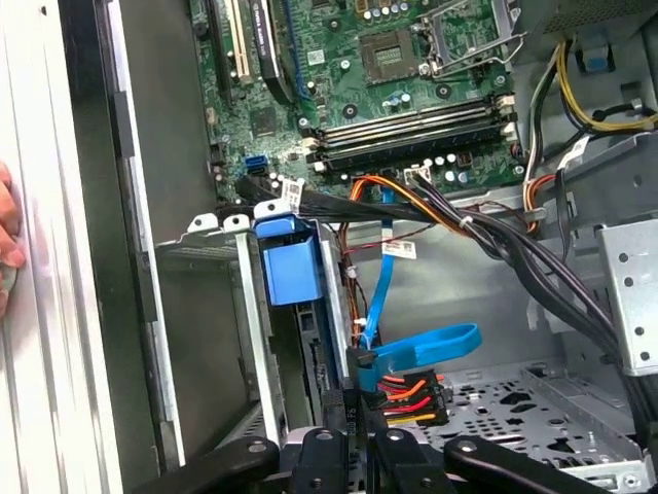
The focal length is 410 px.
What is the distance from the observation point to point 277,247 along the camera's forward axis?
19.0 centimetres

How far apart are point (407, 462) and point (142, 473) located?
0.432ft

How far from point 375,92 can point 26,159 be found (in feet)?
1.104

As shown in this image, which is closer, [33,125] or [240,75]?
[240,75]

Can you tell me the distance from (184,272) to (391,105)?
20.2 centimetres

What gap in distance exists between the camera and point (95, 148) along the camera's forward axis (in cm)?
18.3

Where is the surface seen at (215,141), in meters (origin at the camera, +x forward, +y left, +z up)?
(0.342, 0.093, 0.092)

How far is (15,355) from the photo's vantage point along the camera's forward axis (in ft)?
1.241

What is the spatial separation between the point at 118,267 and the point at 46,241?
266 millimetres

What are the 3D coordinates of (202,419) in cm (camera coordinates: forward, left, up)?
(23.7, 7.3, -9.8)

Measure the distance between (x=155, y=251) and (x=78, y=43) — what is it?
103 millimetres

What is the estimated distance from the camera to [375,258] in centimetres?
33.9

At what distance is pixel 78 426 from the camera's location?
36.7cm

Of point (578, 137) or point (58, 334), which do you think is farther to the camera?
point (58, 334)

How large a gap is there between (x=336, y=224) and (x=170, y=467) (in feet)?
0.573

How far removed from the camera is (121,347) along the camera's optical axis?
0.177 meters

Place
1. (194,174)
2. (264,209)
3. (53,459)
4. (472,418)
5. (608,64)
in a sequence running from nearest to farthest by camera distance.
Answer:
(264,209) < (472,418) < (194,174) < (608,64) < (53,459)

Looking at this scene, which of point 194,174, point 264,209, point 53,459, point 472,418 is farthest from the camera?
point 53,459

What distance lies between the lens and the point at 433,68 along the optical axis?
0.319m

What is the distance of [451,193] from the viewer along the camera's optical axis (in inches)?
12.53

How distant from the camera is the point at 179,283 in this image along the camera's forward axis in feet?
0.821

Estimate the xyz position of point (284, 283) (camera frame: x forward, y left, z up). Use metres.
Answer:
(0.186, 0.019, -0.015)

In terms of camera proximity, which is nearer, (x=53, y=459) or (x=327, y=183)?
(x=327, y=183)
